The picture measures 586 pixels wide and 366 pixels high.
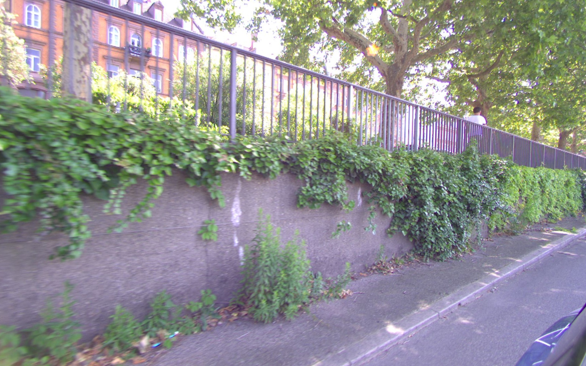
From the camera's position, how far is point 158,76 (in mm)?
2937

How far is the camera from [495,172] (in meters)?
6.88

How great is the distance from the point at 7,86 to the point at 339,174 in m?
3.19

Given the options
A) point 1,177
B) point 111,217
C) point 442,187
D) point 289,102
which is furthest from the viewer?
point 442,187

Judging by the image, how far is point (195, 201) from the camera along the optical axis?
10.0 ft

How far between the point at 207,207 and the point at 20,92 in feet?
5.36

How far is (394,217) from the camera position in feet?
17.6

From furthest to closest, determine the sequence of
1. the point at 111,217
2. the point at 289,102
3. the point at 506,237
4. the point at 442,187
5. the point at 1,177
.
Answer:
the point at 506,237
the point at 442,187
the point at 289,102
the point at 111,217
the point at 1,177

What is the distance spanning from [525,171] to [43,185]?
11447 millimetres

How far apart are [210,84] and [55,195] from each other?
5.54 feet

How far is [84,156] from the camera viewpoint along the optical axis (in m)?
2.36

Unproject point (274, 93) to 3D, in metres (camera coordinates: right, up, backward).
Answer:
(-0.22, 1.01, -3.85)

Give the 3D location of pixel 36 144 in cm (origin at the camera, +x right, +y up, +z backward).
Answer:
(-161, 23, -201)

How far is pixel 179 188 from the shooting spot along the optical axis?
294cm

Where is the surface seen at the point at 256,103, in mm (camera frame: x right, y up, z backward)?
(-407, 843, -3621)

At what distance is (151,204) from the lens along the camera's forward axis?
279cm

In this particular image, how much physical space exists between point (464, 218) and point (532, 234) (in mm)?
4402

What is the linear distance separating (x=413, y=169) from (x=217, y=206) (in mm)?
3437

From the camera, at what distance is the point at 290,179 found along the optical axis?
385cm

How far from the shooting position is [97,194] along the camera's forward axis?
7.97 ft

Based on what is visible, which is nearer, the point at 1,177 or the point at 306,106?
the point at 1,177

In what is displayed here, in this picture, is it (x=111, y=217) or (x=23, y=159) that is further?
(x=111, y=217)

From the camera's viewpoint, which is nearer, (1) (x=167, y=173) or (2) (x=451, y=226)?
(1) (x=167, y=173)
